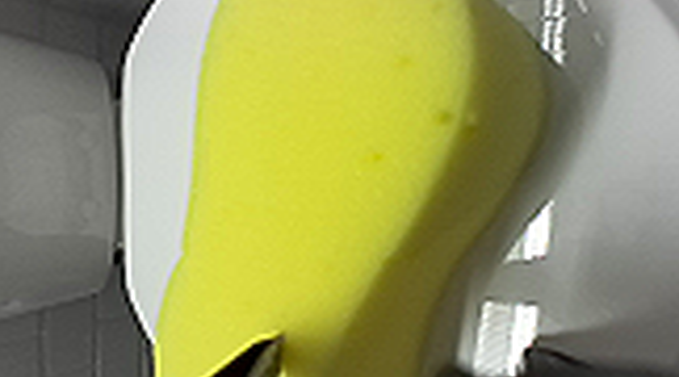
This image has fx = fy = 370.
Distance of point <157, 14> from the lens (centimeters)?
Point <157, 14> sits about 31.5 cm away.
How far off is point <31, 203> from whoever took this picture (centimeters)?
About 40.9 cm.
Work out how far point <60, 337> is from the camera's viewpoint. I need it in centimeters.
Estimated at 58.6 cm.
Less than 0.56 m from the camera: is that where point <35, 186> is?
Yes
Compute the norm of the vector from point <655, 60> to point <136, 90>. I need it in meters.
It comes to 0.380 m.
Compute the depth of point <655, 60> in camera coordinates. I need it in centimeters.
I'd say 10.8 cm.
